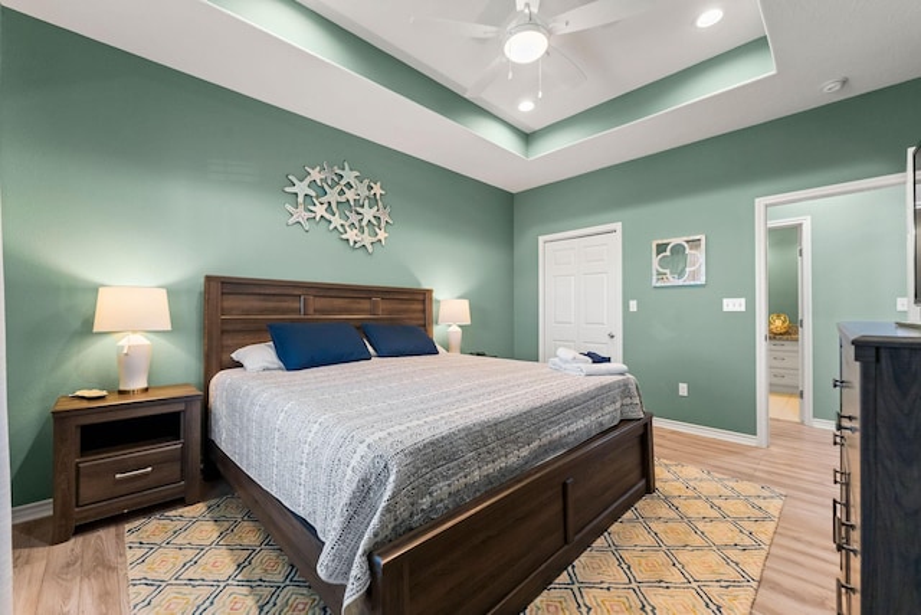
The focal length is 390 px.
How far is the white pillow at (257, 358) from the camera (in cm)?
260.0
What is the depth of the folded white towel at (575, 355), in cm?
253.3
